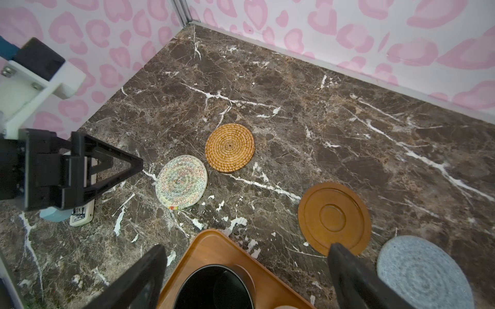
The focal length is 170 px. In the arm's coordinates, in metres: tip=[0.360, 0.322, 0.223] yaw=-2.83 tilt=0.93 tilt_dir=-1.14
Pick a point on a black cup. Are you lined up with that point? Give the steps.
Black cup: pixel (214, 287)
Going straight down, the gripper lands at: (265, 250)
Gap right in the image ≈ -0.079 m
Gap up in the image ≈ -0.048 m
Image right, in the arm's axes = (cos(yaw), sin(yaw)) = (cos(-2.83), sin(-2.83)) = (-0.952, -0.307)
Image up, in the arm's axes = (-sin(yaw), cos(yaw)) = (0.307, -0.952)
Move = gap right * image right + gap up * image up = -0.079 * (-0.952, -0.307) + (-0.048) * (0.307, -0.952) = (0.060, 0.070) m
New position = tip + move = (0.360, 0.322) + (0.060, 0.070) = (0.420, 0.392) m
Length of the move = sqrt(0.060^2 + 0.070^2) = 0.092 m
Lined up (within 0.02 m)? 0.092 >= 0.02, so no
